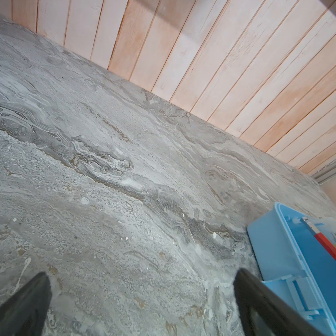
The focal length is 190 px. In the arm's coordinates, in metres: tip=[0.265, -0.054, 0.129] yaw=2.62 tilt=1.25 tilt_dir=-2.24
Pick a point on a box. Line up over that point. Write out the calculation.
Box: pixel (286, 262)
Spot straight below the gripper: (84, 320)
Error right in the image ≈ 0.263 m
Error up in the image ≈ 0.069 m
Image right, in the arm's axes = (cos(yaw), sin(yaw)) = (cos(2.62), sin(2.62)) = (-0.867, 0.498)
Image up, in the arm's axes = (-sin(yaw), cos(yaw)) = (-0.498, -0.867)
Move = error right × image right + error up × image up = 0.263 × (-0.867, 0.498) + 0.069 × (-0.498, -0.867) = (-0.262, 0.071) m
Goal = tip + move = (0.265, -0.054) + (-0.262, 0.071) = (0.003, 0.017) m
Distance to move = √((-0.262)² + 0.071²) = 0.271 m
Lined up before moving (within 0.02 m)? 0.271 ≥ 0.02, so no
